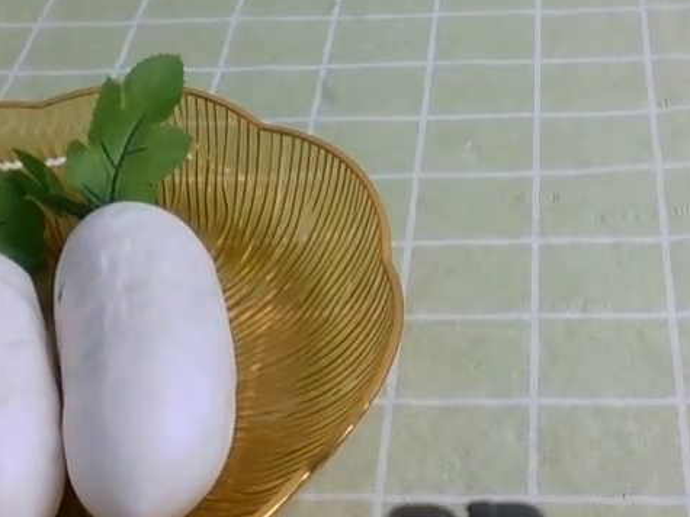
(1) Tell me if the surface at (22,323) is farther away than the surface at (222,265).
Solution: no
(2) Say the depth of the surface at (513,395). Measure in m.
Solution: 0.434
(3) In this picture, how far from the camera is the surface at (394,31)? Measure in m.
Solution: 0.605
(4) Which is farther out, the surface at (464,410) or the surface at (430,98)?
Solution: surface at (430,98)
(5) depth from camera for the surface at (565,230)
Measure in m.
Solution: 0.492
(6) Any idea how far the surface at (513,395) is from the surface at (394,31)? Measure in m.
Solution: 0.230
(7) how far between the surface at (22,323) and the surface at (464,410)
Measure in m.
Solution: 0.144
